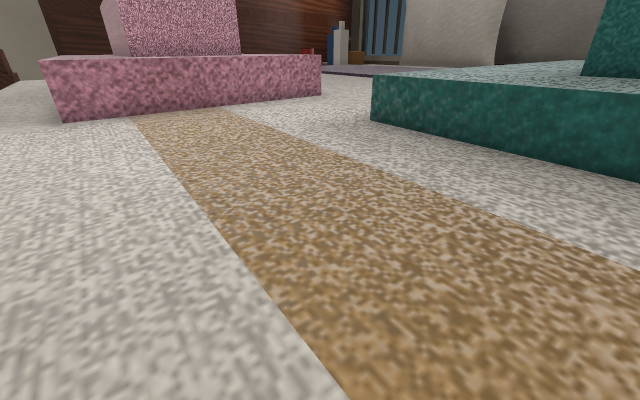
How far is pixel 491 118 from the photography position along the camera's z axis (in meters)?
0.286

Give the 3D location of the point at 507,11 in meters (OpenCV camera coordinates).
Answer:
(0.976, -0.982, 1.534)

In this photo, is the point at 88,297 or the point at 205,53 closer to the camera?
the point at 88,297

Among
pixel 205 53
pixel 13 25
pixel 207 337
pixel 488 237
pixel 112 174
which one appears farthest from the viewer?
pixel 13 25

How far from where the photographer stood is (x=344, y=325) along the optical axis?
107mm

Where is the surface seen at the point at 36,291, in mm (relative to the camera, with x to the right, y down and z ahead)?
(-119, 38, 123)

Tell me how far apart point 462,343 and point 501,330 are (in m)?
0.017

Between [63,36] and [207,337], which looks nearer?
[207,337]

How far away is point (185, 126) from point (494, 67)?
50.5cm

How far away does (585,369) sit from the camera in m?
0.092

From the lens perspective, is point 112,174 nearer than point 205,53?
Yes

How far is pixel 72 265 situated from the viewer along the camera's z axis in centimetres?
13.8

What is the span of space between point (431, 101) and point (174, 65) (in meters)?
0.393

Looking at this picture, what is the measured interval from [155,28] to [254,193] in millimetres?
520

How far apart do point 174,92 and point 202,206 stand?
0.377 metres

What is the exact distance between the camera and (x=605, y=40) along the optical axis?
0.313 meters

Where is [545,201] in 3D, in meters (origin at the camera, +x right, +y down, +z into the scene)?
(0.147, 0.001, 0.192)

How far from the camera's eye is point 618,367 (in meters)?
0.092

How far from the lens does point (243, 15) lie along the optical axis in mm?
2107

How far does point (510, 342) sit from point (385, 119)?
0.332 m

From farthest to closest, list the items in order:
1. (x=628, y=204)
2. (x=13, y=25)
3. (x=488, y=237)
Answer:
(x=13, y=25)
(x=628, y=204)
(x=488, y=237)

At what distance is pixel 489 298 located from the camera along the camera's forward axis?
11.8 centimetres

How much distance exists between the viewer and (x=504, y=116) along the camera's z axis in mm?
276
